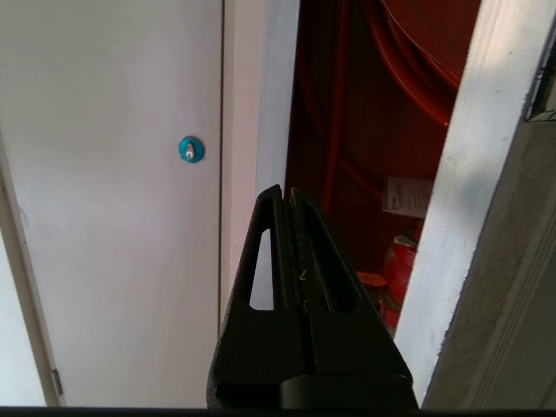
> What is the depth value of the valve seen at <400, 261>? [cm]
54.4 centimetres
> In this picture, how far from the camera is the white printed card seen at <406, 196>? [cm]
50.7 centimetres
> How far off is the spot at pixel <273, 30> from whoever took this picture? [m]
0.392 metres
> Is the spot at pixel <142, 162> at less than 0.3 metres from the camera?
No
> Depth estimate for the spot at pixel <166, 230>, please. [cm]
79.7 centimetres
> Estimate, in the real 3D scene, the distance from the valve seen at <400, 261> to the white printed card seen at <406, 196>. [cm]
9.8 centimetres
